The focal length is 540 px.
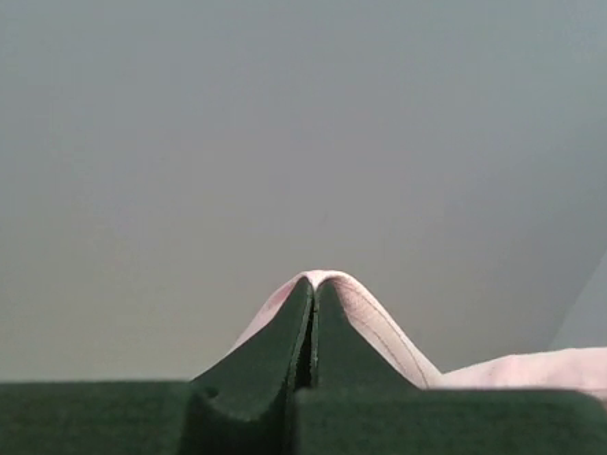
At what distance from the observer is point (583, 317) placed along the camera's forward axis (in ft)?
3.10

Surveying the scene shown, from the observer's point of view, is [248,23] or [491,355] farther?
[491,355]

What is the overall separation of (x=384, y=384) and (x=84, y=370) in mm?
730

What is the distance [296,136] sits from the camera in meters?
0.63

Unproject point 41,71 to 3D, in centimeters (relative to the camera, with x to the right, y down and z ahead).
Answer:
(-24.8, -14.8, 52.1)

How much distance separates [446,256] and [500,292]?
15.8 cm

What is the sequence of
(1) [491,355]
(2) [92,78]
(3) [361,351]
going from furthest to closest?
1. (1) [491,355]
2. (2) [92,78]
3. (3) [361,351]

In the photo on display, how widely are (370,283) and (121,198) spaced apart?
371 mm

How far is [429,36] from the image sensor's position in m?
0.61

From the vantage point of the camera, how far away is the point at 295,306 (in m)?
0.12

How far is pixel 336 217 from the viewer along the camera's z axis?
28.06 inches

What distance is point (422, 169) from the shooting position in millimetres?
713

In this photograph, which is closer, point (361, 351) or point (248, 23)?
point (361, 351)

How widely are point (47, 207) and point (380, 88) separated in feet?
1.30

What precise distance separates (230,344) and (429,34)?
49.1cm

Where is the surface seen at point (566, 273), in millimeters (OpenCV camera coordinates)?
(467, 82, 922)

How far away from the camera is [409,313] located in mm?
852

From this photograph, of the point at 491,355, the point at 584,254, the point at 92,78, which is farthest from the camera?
the point at 491,355

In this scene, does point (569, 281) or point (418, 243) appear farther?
point (569, 281)

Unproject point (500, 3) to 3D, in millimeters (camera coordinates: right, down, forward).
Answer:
(235, -267, 619)

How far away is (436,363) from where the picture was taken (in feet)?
3.09

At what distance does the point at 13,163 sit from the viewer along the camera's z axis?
55.8cm

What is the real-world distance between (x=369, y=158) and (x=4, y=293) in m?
0.46
